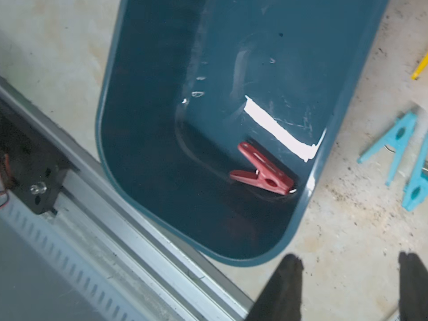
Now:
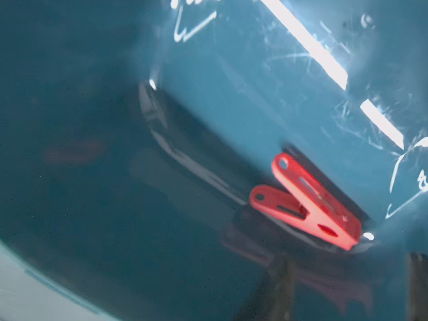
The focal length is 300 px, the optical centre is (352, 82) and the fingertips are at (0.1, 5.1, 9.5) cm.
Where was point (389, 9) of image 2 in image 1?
[279, 53]
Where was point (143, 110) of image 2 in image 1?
[176, 133]
